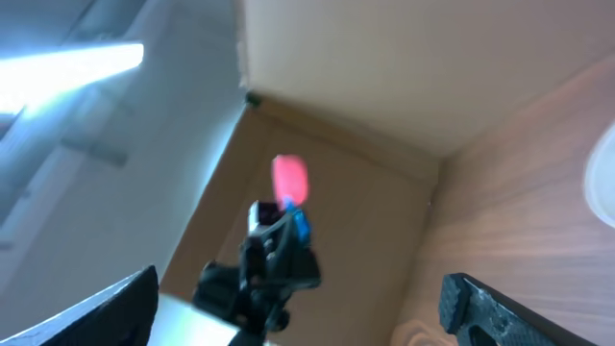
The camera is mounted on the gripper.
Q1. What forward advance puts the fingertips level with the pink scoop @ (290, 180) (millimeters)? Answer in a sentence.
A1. The forward offset of the pink scoop @ (290, 180) from the gripper's fingertips along the approach axis is 282 millimeters.

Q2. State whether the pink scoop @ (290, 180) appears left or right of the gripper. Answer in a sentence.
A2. Aligning the TCP with the pink scoop @ (290, 180) requires a shift to the left.

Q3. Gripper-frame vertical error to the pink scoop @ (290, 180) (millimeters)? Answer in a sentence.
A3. The gripper's vertical error to the pink scoop @ (290, 180), expressed in its own frame, is 101 millimeters down.

